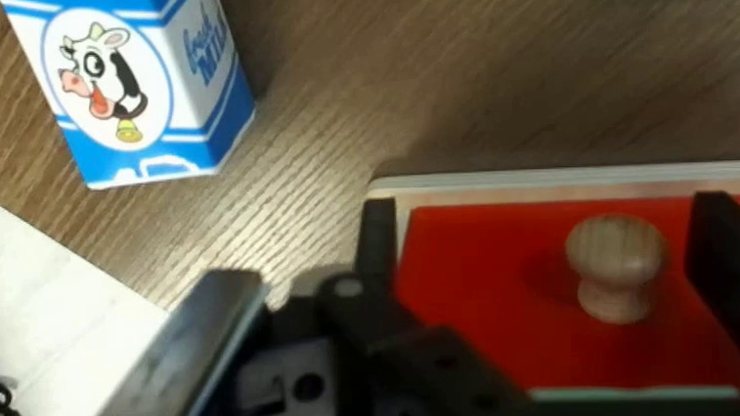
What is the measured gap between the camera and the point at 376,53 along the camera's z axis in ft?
0.698

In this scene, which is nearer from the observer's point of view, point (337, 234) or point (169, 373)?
point (169, 373)

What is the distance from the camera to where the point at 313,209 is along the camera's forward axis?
252mm

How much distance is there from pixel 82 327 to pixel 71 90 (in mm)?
1308

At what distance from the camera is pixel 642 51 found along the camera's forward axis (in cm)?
19.5

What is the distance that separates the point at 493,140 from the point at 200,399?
14.6 centimetres

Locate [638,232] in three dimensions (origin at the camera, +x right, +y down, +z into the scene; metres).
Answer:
(0.062, 0.006, 0.162)

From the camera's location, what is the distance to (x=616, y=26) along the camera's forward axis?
193 millimetres

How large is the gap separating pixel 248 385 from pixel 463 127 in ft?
0.425

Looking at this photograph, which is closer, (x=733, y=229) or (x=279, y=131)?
(x=733, y=229)

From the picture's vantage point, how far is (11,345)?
1.447m

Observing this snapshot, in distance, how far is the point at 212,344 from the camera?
107 millimetres

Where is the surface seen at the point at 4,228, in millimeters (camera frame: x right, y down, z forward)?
(-615, 33, 1280)

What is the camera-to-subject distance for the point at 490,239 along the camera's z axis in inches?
7.65

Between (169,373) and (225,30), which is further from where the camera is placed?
(225,30)

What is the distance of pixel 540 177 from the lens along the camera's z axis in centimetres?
21.3

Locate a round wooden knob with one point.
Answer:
(617, 262)

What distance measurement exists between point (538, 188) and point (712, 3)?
7.0 centimetres
